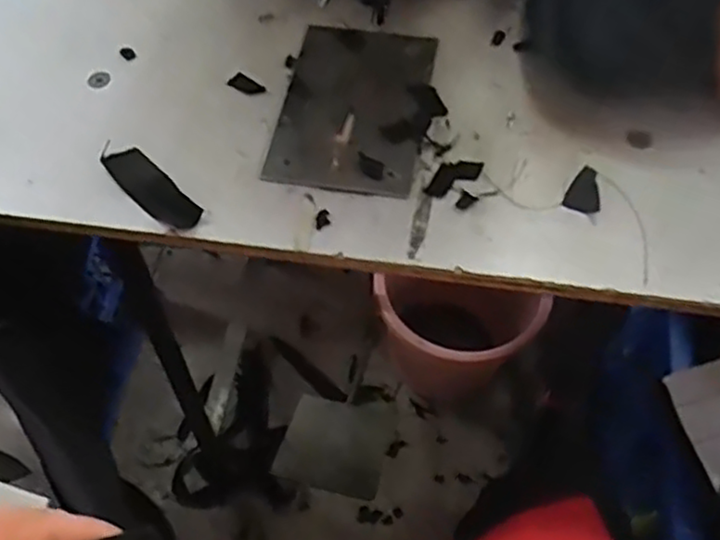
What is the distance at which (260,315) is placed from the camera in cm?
109.7

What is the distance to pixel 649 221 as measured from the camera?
410mm

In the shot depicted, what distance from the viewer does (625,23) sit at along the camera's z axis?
1.508ft

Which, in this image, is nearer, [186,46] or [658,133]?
[658,133]

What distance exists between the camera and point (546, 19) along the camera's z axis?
0.478 meters

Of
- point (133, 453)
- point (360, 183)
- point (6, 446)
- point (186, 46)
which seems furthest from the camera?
point (133, 453)

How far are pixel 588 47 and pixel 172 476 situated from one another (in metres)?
0.839

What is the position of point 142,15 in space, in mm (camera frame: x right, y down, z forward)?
(-161, -189, 519)

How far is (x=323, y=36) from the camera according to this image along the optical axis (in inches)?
19.56

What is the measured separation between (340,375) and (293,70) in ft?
2.361

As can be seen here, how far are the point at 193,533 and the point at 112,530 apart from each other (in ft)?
2.423

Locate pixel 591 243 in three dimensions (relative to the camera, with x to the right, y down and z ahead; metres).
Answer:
(0.133, -0.015, 0.402)

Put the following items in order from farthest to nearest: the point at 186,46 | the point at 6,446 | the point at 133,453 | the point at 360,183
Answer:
the point at 133,453 → the point at 186,46 → the point at 360,183 → the point at 6,446

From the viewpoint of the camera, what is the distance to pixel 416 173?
0.431 m

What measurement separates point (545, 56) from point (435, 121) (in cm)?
9.2

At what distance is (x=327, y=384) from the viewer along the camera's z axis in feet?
3.736

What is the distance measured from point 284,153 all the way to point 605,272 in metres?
0.205

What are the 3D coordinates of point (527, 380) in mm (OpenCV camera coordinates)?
(227, 150, 951)

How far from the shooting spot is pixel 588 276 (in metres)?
0.393

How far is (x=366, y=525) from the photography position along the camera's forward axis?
38.55 inches

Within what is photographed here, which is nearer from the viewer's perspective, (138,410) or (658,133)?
(658,133)

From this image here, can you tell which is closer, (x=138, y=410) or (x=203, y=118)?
(x=203, y=118)

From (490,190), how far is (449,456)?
27.29 inches
